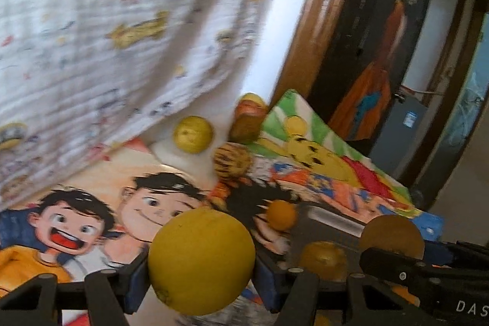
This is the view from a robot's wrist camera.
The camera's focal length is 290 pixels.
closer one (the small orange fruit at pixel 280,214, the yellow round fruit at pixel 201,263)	yellow round fruit
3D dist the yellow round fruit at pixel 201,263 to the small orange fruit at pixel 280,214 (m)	0.211
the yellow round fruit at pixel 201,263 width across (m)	0.048
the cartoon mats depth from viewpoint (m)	0.240
